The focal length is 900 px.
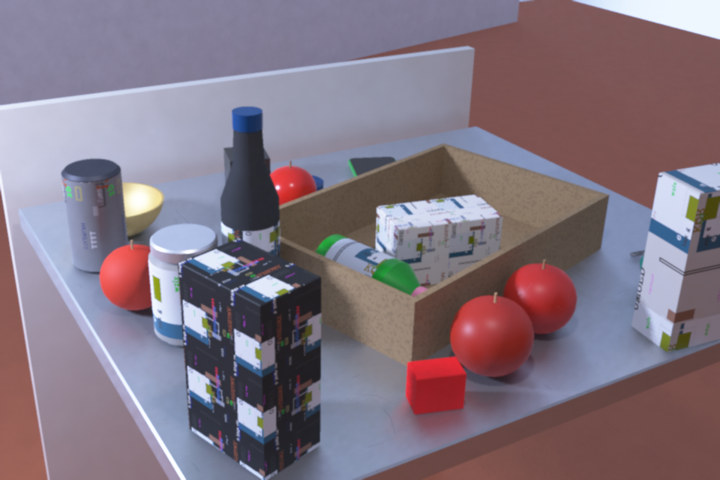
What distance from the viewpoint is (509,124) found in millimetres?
4071

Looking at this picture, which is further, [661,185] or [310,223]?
[310,223]

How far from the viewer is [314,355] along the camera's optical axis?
2.414 ft

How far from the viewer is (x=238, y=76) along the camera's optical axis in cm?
136.1

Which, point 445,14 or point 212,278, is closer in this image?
point 212,278

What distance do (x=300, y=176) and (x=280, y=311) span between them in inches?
20.52

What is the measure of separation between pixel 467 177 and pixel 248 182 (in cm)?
44.7

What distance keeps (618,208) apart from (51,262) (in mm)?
761

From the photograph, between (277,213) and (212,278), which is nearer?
(212,278)

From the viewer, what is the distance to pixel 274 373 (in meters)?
0.704

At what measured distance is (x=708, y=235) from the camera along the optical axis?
2.893 feet

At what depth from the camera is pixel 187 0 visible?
13.605ft

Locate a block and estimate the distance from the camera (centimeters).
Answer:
[435,385], 81.6 centimeters

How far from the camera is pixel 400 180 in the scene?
1.211 m

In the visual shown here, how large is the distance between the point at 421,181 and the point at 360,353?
0.396m

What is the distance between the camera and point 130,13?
396.0cm

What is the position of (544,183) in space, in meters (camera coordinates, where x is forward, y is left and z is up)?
(1.167, -0.240, 0.073)

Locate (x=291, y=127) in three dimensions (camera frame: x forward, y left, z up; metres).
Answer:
(1.429, 0.109, 0.178)
